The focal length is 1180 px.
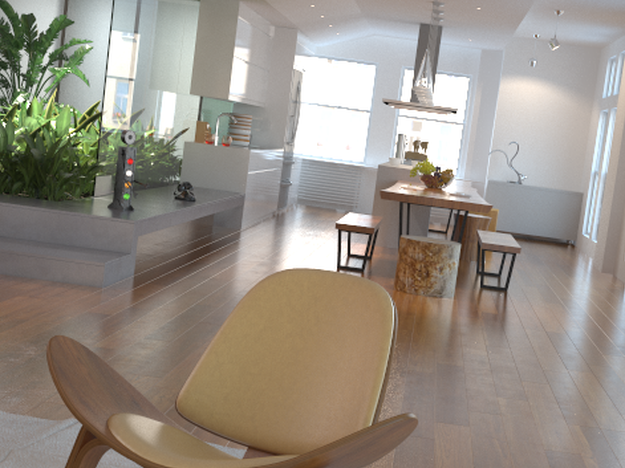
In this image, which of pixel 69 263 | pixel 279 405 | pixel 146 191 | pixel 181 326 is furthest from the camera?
pixel 146 191

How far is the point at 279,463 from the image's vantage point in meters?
2.46

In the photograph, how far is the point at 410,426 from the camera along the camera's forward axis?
8.46 feet

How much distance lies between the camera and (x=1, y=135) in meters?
8.64

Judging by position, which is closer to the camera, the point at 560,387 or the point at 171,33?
the point at 560,387

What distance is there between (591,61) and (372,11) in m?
3.96

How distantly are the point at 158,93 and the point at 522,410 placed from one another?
6428 millimetres

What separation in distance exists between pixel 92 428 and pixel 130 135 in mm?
5917

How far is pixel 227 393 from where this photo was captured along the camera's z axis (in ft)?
10.1

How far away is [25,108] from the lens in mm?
9488

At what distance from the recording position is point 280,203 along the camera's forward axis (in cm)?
1477

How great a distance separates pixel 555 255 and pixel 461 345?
7484 millimetres

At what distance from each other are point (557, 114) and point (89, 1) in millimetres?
6681

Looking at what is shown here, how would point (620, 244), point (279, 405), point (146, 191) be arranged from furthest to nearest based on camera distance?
point (620, 244) > point (146, 191) > point (279, 405)

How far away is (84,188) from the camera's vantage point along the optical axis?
31.2 ft

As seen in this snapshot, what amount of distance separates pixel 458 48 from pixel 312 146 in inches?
99.3

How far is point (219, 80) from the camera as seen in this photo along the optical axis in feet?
39.3

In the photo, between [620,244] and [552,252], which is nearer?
[620,244]

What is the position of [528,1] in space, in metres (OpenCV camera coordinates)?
(2.00, -2.14, 10.80)

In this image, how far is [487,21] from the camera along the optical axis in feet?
42.5

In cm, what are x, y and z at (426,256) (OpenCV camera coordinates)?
(84, 17, 861)

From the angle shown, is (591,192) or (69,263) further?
(591,192)

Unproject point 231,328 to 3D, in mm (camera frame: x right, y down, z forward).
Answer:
(-214, 252, 3165)
